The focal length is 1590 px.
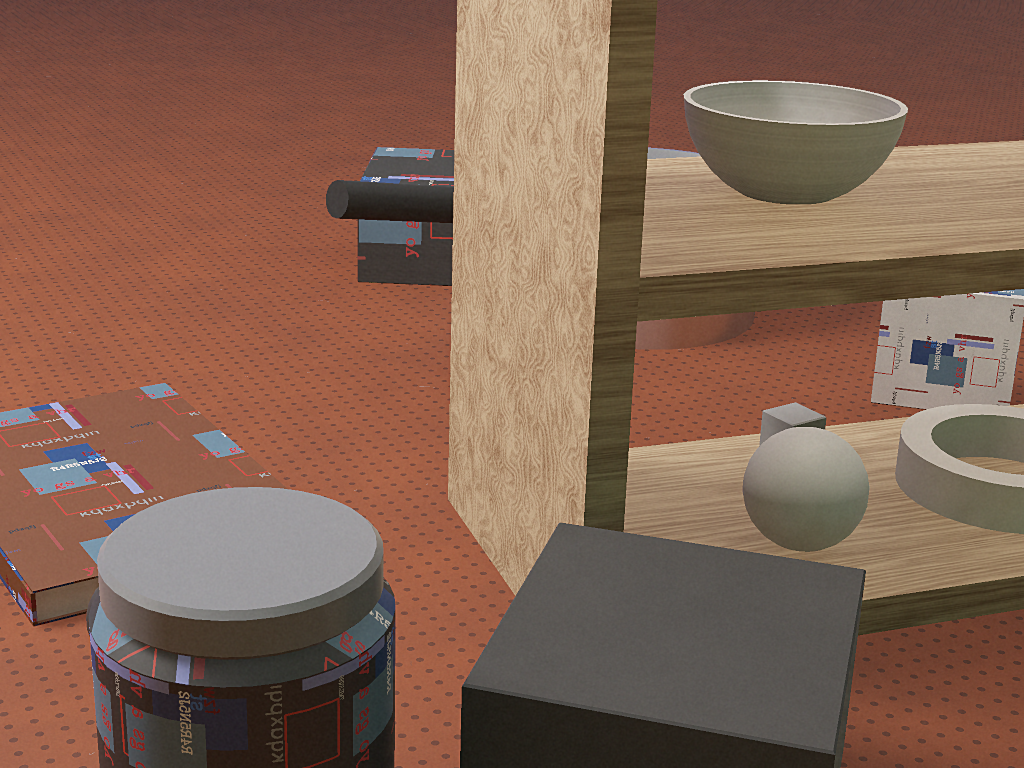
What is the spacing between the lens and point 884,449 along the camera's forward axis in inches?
33.06

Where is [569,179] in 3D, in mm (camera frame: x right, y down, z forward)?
(22, -78, 604)

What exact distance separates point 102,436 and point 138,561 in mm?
400

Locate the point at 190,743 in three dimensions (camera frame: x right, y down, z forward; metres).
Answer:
(-0.086, 0.097, 0.426)

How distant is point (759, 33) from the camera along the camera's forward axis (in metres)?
2.298

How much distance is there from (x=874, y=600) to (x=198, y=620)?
0.363 meters

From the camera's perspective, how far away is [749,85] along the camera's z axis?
0.747 metres

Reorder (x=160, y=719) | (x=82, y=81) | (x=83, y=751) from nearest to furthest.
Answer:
(x=160, y=719) → (x=83, y=751) → (x=82, y=81)

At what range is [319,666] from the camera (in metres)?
0.428

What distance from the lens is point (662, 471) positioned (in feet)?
2.639

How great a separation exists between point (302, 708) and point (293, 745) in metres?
0.011

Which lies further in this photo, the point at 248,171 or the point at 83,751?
the point at 248,171

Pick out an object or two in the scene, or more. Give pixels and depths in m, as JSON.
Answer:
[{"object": "jar", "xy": [244, 635], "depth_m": 0.418}, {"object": "box", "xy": [948, 350], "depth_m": 0.925}]

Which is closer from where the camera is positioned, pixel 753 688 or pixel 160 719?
pixel 160 719

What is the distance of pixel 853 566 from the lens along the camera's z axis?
714 mm

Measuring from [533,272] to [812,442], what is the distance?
0.501 ft

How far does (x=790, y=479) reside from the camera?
0.697 m

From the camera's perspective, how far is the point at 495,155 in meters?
0.685
